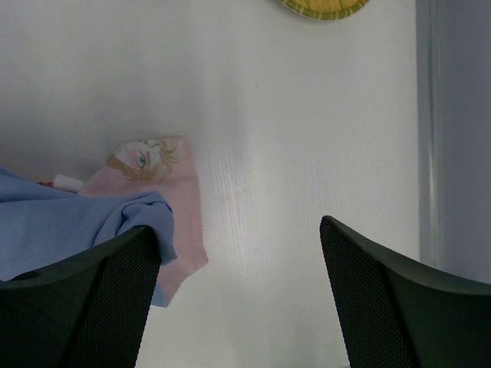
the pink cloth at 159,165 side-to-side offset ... 0.085 meters to the left.
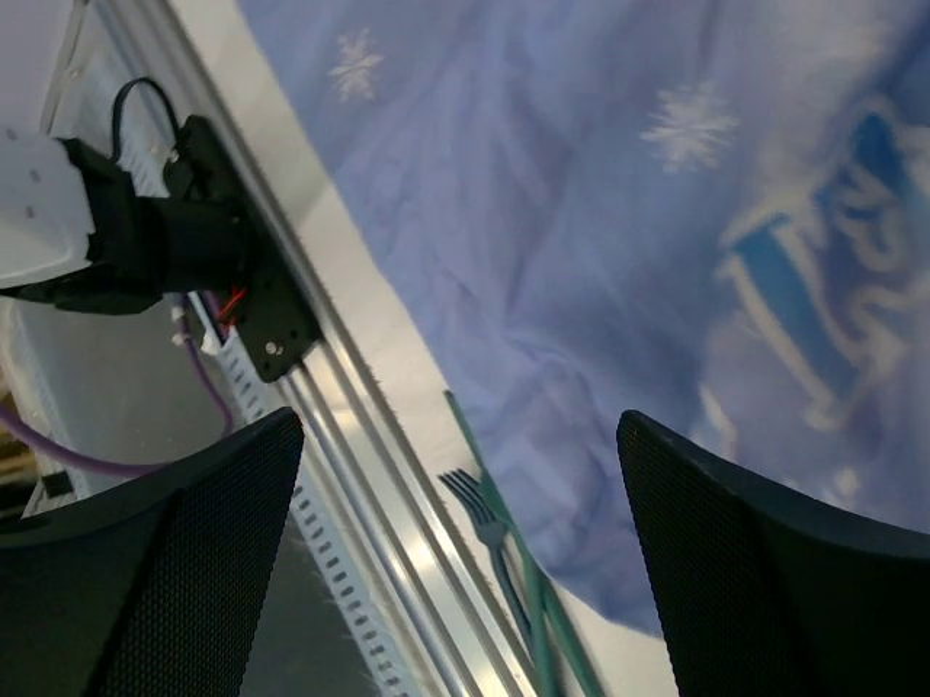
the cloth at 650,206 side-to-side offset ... 0.078 meters to the right.
